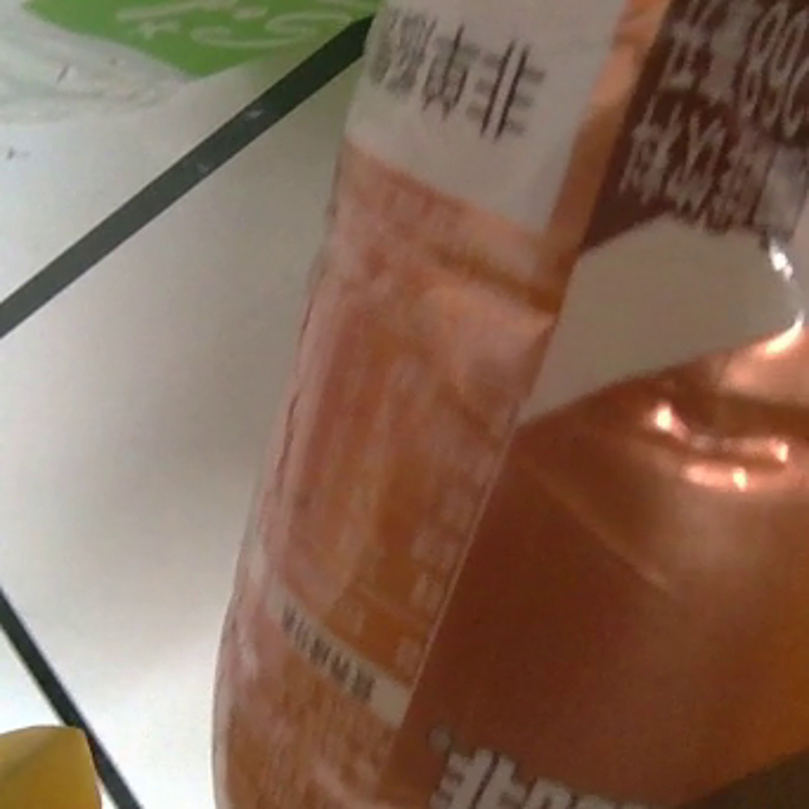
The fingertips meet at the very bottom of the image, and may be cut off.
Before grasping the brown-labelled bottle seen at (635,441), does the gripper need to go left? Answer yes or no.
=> no
